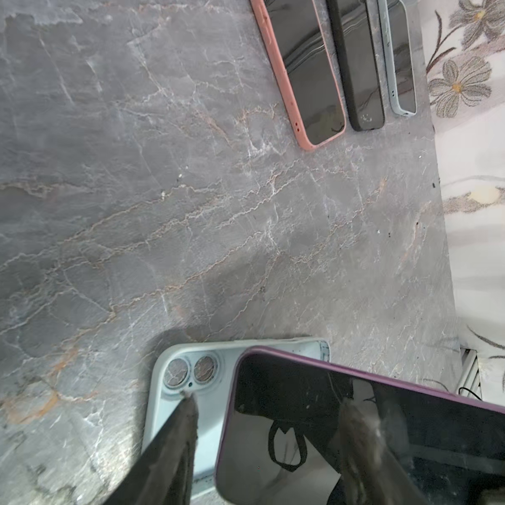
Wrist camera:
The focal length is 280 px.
1. What's the horizontal offset of the black phone seen at (350, 22) from the tool tip in this view (inches)? Positive means right.
3.6
2. wrist view, how much up or down to line the jaws with the black phone seen at (350, 22) (inches)? Count down as positive.
-6.1
3. Based on this wrist cam shot, is the pink-cased phone seen at (283, 81) left of where the TCP is now?
nope
4. Say the depth of the pink-cased phone seen at (283, 81). (in inches)
8.9
